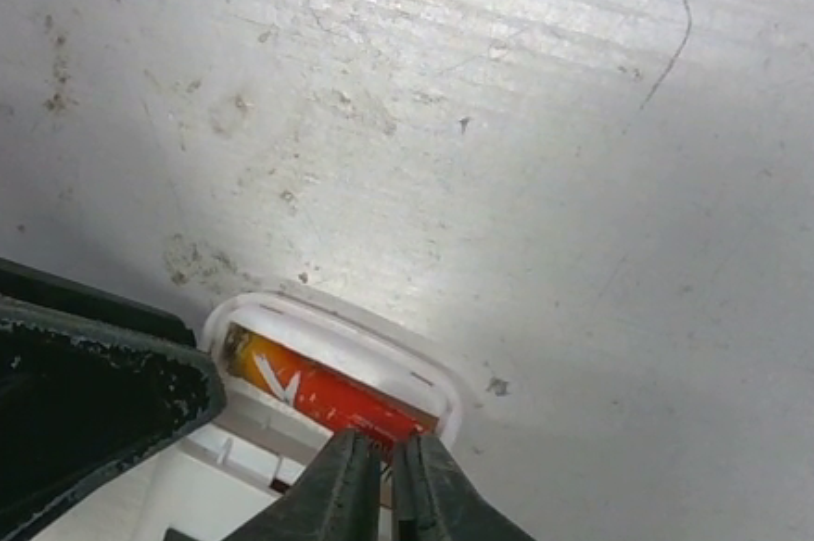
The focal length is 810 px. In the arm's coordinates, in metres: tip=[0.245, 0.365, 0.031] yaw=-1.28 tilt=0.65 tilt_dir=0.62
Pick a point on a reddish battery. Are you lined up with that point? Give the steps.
Reddish battery: pixel (332, 393)
Spot straight below the gripper: (393, 427)
Offset right in the image ≈ -0.012 m
Offset up in the image ≈ 0.006 m
Image right, in the arm's axes = (cos(yaw), sin(yaw)) = (cos(-1.28), sin(-1.28)) = (0.287, -0.958)
Image up, in the arm's axes = (-sin(yaw), cos(yaw)) = (0.958, 0.287)
Move = offset right * image right + offset up * image up = -0.012 * (0.287, -0.958) + 0.006 * (0.958, 0.287) = (0.002, 0.013) m
Target = tip + move = (0.245, 0.365) + (0.002, 0.013) = (0.247, 0.378) m
Length of the move = sqrt(0.002^2 + 0.013^2) = 0.013 m
Lined up (within 0.02 m)? 0.013 < 0.02, so yes
